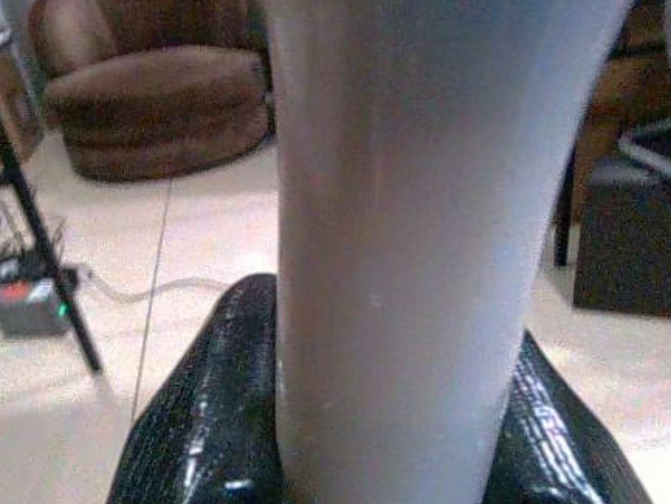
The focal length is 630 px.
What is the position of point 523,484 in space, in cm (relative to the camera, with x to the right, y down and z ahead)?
(1.7, 2.1, 5.8)

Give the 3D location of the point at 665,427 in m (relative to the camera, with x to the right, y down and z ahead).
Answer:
(0.507, 0.270, 1.006)

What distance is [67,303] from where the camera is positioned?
3.675ft

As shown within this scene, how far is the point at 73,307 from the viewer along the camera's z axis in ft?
3.707

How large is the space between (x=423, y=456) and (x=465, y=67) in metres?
0.033

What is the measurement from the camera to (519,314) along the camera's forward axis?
0.188 ft

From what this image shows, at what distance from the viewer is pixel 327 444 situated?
0.191ft

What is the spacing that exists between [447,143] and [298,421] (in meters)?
0.029

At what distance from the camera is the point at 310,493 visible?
6.2cm

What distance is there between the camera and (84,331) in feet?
3.818

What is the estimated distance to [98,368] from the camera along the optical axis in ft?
3.980

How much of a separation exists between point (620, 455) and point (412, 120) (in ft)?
0.134

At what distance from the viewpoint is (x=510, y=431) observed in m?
0.062

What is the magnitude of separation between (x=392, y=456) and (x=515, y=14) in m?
0.038

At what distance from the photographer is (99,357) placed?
122.5 cm

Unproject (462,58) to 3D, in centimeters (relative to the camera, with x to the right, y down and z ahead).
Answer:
(1.0, -1.5, 4.9)
